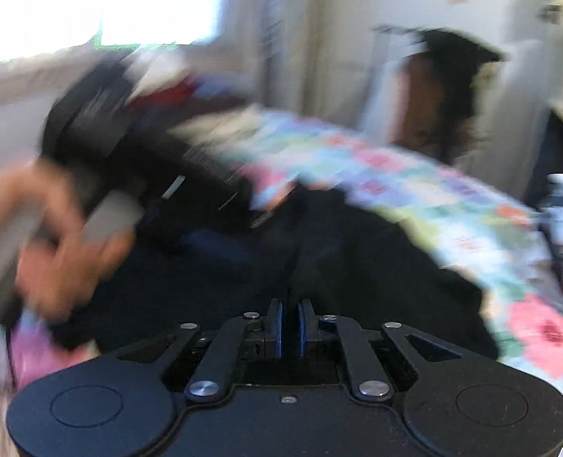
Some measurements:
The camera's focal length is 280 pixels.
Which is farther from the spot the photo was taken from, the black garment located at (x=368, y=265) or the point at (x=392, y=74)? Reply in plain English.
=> The point at (x=392, y=74) is the farther one.
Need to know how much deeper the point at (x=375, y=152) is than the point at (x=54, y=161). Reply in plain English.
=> It's 669mm deeper.
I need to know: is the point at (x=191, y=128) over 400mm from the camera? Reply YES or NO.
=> YES
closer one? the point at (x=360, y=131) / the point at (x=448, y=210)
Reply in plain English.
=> The point at (x=448, y=210) is in front.
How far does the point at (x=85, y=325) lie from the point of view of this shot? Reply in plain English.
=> Its depth is about 197mm.
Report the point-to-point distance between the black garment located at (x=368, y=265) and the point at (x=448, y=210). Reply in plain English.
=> Around 325mm.
